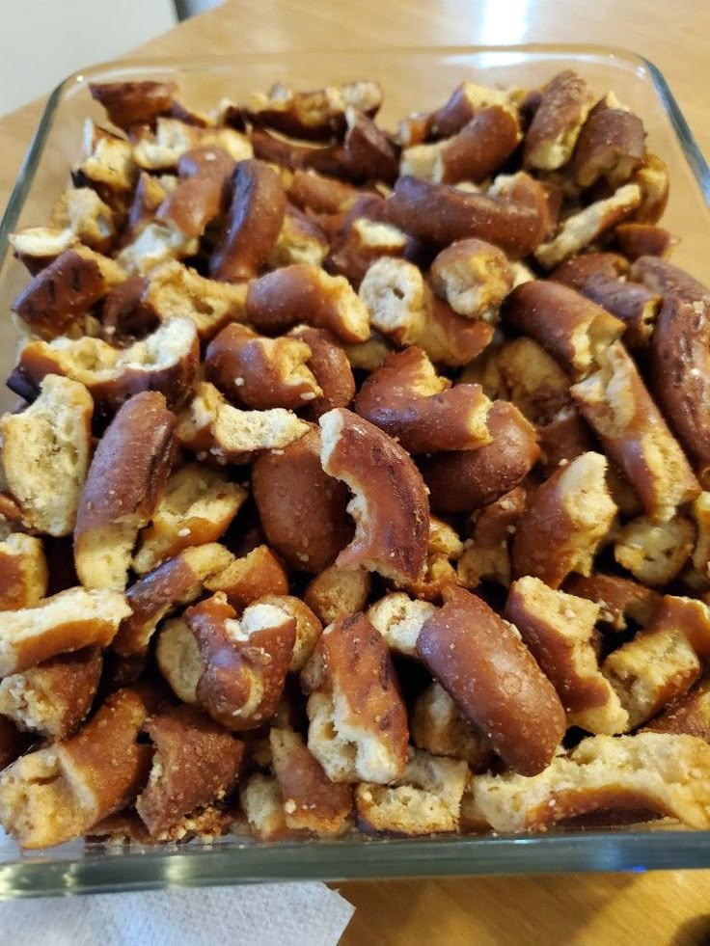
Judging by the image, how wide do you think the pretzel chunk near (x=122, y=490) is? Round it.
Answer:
Maybe 2 centimetres.
